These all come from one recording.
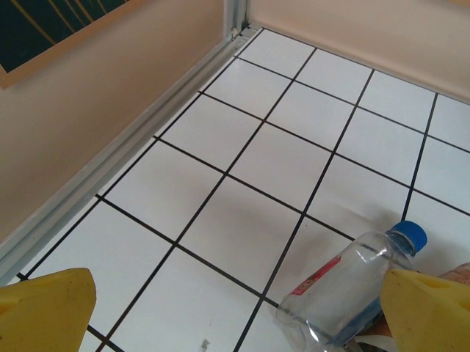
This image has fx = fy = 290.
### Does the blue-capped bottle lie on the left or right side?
Right

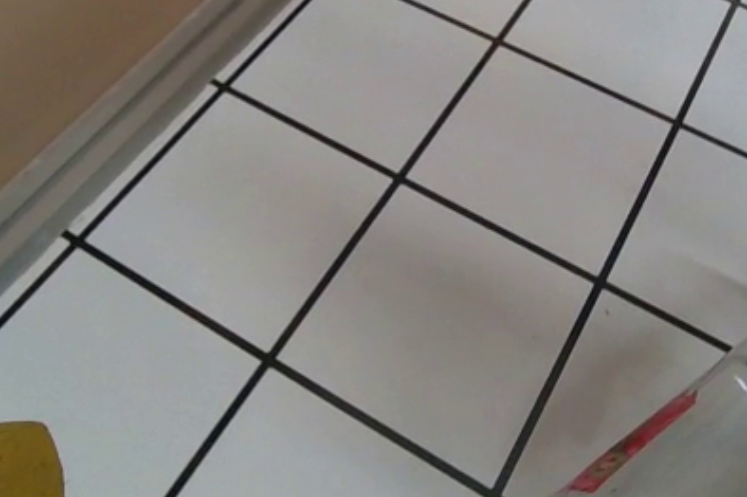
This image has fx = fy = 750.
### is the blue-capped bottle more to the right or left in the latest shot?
Right

